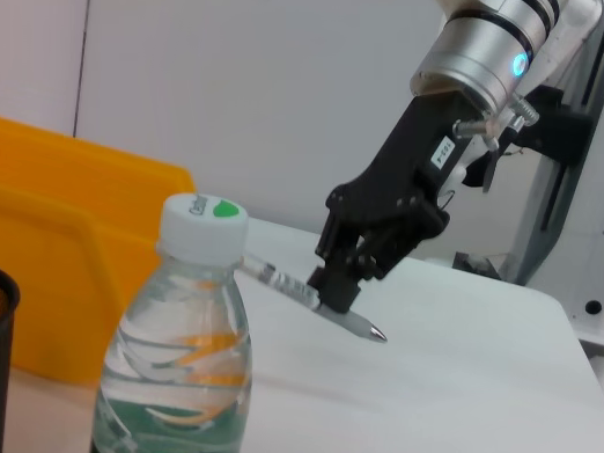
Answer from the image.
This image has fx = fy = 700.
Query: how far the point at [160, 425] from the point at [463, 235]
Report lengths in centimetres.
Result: I'd say 248.8 cm.
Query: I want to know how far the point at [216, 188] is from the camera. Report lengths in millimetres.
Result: It's 872 mm away.
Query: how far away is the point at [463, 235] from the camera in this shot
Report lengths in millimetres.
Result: It's about 2653 mm away.
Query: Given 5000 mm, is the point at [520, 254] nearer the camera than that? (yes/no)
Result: Yes.
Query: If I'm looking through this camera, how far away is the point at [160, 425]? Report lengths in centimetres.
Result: It's roughly 25.2 cm from the lens.
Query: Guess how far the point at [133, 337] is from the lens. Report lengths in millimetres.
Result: 254 mm.
